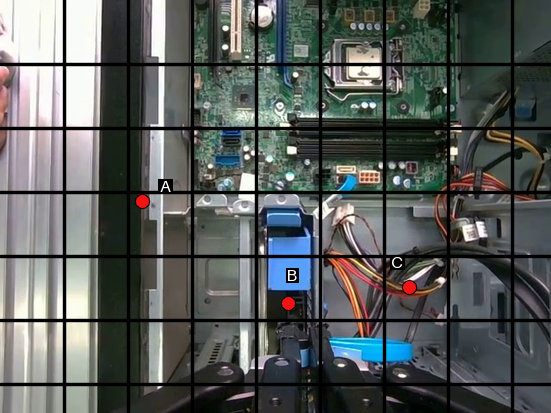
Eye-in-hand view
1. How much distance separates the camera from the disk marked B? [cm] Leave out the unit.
17.4
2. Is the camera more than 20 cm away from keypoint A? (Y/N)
N
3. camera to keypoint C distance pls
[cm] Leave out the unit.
24.9
